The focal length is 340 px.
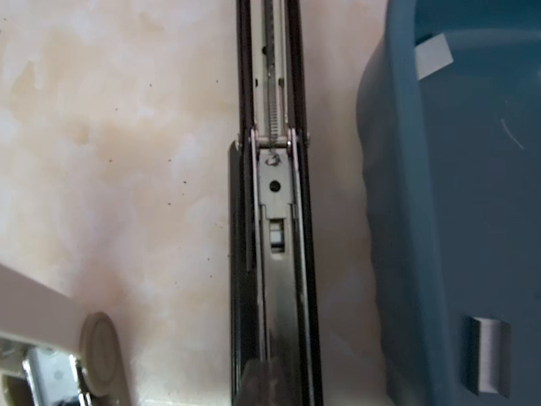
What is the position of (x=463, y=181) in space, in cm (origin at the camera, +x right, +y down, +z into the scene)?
(8.1, -0.9, 14.3)

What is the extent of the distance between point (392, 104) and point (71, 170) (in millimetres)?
124

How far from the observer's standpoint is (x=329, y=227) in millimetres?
141

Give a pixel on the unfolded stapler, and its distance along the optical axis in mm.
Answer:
(276,198), 115 mm

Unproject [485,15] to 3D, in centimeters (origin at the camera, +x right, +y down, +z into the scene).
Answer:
(8.8, -7.3, 13.7)

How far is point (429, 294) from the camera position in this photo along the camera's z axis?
7.5 centimetres

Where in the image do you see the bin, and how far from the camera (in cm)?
(398, 147), 7.8 cm

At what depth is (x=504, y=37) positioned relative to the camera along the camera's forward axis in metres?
0.145

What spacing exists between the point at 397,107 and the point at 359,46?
0.272 ft

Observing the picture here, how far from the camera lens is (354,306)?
0.461 feet

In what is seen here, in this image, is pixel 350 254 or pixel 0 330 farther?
pixel 350 254

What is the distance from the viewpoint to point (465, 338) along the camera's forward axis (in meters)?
0.140

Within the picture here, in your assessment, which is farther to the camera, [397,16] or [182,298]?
[182,298]

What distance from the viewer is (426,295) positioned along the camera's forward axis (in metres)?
0.075

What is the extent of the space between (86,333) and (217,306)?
0.047 m

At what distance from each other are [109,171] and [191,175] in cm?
3.3

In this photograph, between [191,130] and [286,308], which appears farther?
[191,130]

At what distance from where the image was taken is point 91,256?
0.134m

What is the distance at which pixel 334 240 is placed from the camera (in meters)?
0.141
